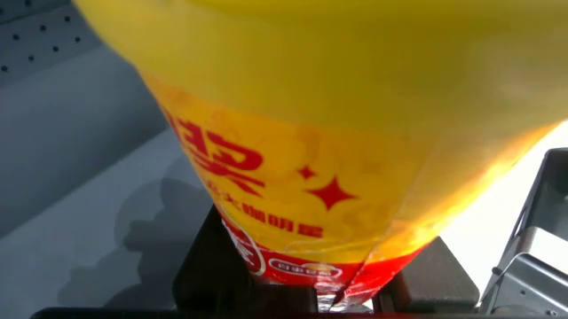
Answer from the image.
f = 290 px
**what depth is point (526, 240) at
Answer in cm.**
Approximately 38.2 cm.

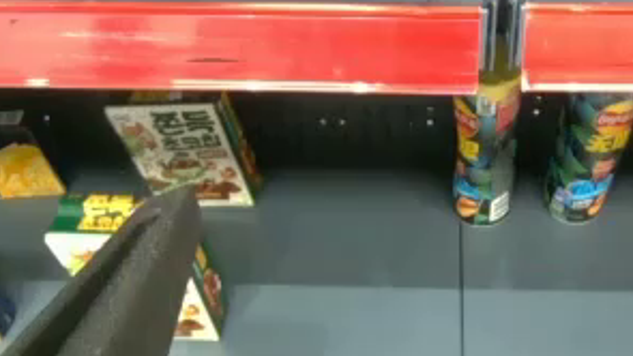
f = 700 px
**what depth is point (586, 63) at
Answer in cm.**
Approximately 31.2 cm.

